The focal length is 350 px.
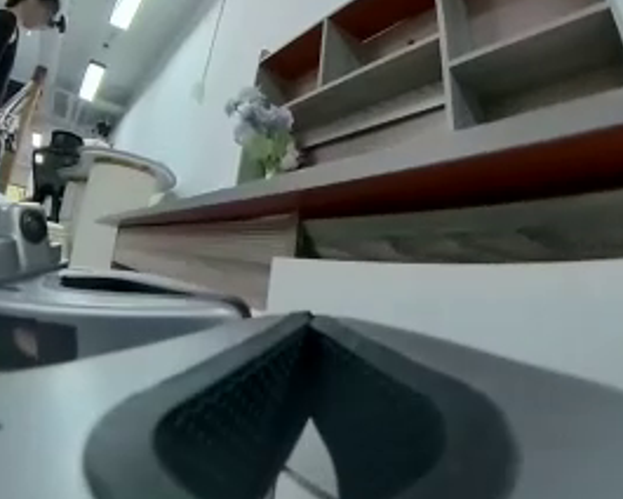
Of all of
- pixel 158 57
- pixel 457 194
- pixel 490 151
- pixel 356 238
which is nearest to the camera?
pixel 490 151

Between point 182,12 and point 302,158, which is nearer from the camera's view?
point 302,158

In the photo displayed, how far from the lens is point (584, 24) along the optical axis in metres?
0.318

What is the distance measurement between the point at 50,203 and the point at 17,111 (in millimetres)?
1410

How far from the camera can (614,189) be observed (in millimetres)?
113

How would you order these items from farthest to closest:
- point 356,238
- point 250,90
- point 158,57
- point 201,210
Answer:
point 158,57, point 250,90, point 201,210, point 356,238

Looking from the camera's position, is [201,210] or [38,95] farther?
[38,95]

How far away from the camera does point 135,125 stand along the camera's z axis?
125.49 inches

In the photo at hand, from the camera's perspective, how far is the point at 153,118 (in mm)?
2606

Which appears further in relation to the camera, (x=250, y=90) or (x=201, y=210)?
(x=250, y=90)

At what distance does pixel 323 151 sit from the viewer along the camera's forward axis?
87.2 centimetres

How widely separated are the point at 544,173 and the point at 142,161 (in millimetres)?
1491

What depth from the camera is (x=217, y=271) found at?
1.148 feet

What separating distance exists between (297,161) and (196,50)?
180.3 cm

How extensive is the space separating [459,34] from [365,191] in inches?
20.73

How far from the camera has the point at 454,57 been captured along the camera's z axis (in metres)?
0.478

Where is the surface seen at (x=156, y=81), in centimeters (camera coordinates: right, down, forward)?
(-147.4, -147.6, 289.4)

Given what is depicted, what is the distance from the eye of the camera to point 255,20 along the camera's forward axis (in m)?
1.433

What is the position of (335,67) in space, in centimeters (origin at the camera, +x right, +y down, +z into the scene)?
(5.1, -41.1, 73.1)

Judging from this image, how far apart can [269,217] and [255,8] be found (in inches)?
65.13

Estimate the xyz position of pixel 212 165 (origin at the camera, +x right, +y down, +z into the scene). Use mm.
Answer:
(-432, -347, 1487)

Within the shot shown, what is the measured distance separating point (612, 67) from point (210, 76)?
1.831 meters

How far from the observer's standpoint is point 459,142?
117 millimetres
